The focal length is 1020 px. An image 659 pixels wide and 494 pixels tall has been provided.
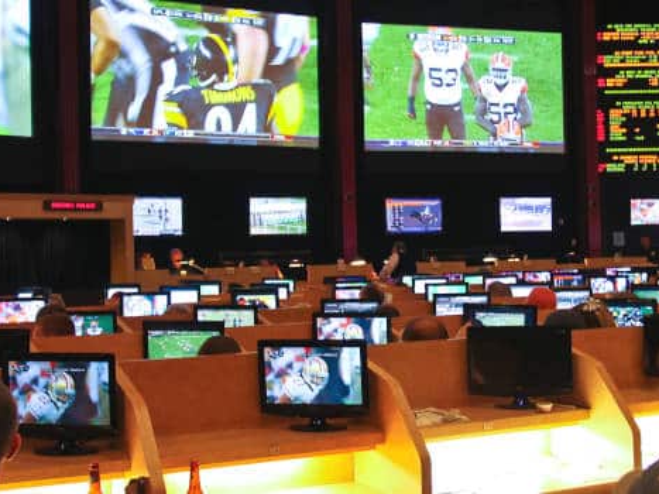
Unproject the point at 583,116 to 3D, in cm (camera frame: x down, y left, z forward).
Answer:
(-287, -558, 2204)

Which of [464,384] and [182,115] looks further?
[182,115]

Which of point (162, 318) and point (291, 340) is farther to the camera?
point (162, 318)

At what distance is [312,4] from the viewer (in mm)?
20337

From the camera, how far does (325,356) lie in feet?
15.1

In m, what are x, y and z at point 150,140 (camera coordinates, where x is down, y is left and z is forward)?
(-1.93, 3.25, 18.66)

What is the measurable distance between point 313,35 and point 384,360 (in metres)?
15.9

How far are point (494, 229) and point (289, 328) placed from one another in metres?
15.7

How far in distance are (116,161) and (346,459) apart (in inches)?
573

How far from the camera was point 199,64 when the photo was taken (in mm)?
18814

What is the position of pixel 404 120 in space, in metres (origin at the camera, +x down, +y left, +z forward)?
(-2.58, -1.53, 20.66)

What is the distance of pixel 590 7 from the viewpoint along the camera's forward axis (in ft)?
71.3

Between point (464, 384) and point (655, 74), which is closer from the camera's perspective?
point (464, 384)

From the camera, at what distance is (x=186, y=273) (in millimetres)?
14740

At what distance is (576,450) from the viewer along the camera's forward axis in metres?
4.92

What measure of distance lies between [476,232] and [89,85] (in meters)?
8.74

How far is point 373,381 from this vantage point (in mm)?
4512

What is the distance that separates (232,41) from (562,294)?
11.4 metres

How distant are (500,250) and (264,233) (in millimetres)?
5105

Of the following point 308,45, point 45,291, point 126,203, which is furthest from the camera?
point 308,45

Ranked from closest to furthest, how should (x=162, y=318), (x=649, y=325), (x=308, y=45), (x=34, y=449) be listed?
(x=34, y=449)
(x=649, y=325)
(x=162, y=318)
(x=308, y=45)

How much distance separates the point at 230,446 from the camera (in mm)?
4219

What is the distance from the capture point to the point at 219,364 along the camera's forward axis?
4.59 meters
